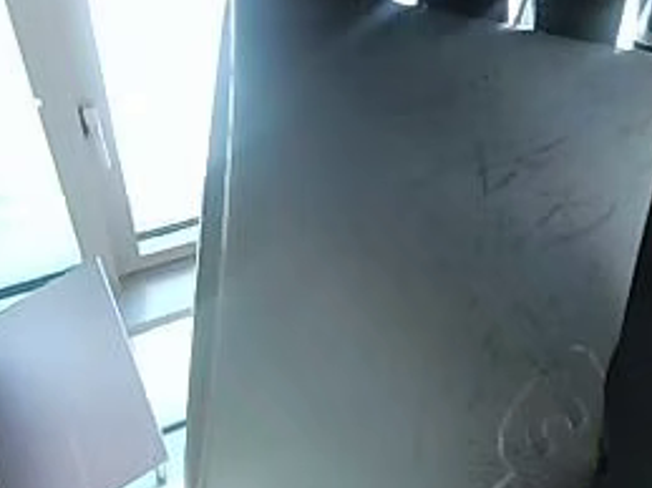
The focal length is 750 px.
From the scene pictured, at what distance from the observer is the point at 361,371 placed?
0.09 meters

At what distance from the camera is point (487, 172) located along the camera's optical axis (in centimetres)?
8.6

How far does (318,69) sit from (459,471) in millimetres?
49

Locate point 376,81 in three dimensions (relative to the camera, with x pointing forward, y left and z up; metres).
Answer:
(0.086, -0.006, 0.018)

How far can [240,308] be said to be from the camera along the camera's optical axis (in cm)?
9.0

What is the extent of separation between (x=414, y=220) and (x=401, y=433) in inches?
0.97

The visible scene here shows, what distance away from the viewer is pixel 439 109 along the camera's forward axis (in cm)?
8.6

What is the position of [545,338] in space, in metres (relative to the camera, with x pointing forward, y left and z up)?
(0.088, -0.026, -0.011)

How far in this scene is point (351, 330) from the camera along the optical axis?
0.09 metres

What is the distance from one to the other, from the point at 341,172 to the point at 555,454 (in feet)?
0.14

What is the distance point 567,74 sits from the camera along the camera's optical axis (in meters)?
0.09

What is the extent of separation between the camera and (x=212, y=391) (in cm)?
9.3

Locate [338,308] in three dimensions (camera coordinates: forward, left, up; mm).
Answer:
(89, -2, -7)

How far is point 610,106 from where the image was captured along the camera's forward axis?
0.282 ft

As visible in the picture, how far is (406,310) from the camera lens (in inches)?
3.46

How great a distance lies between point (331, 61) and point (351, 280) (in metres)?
0.03
